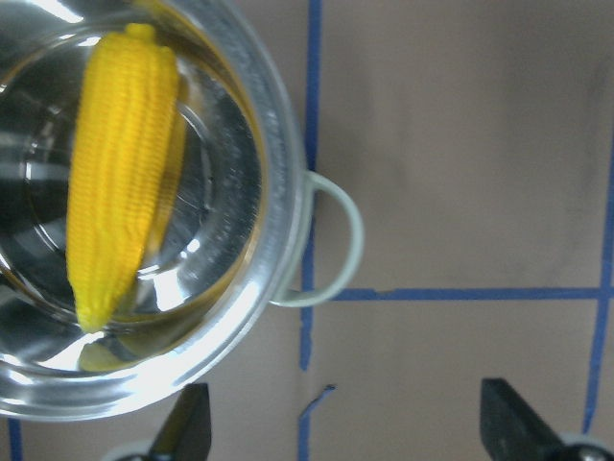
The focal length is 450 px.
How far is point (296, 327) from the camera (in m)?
0.36
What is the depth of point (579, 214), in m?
0.35
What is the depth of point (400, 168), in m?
0.35
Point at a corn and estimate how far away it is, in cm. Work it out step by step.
Position in the image: (129, 136)
Opposite edges: (107, 320), (143, 24)
Apparent span = sqrt((143 - 107)**2 + (320 - 24)**2) = 298 px
Physical span ~ 17.6 cm
Depth = focal length * physical span / apparent span = 450 * 17.6 / 298 = 26.6 cm
